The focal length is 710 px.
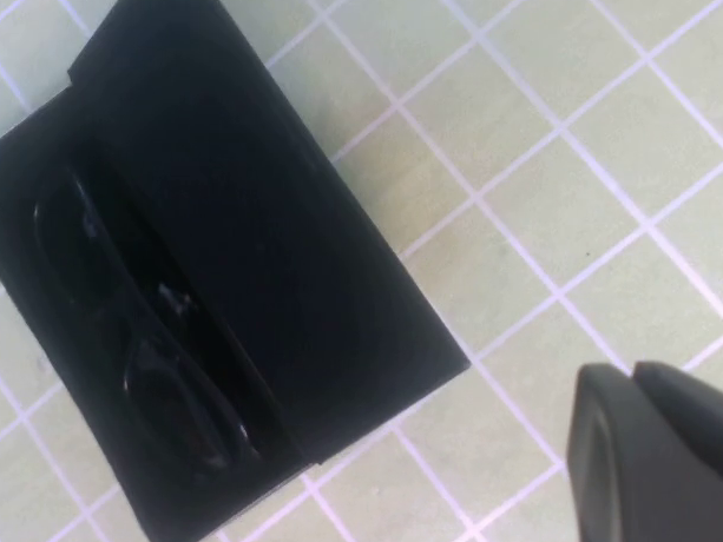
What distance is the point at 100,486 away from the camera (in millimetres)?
286

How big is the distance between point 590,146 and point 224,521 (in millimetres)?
193

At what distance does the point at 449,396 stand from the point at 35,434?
0.553 ft

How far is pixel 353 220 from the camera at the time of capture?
21.9 centimetres

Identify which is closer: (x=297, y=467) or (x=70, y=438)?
(x=297, y=467)

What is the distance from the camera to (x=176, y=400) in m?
0.250

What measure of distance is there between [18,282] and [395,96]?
163mm

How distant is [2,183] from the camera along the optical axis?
274 millimetres

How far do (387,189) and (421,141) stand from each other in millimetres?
23

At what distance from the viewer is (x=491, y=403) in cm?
27.4

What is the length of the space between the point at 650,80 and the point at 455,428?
0.499 ft

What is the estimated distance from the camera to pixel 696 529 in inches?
2.81

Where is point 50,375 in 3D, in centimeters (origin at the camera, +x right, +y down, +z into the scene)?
(-12.8, 4.3, 29.4)

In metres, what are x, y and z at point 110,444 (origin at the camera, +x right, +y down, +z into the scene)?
(-0.090, 0.063, 0.257)

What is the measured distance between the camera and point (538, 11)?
287mm

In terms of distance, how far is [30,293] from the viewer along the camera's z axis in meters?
0.268

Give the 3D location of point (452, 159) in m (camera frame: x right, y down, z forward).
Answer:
(0.036, -0.044, 0.286)

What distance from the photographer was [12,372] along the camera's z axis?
296mm

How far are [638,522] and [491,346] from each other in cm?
20.4
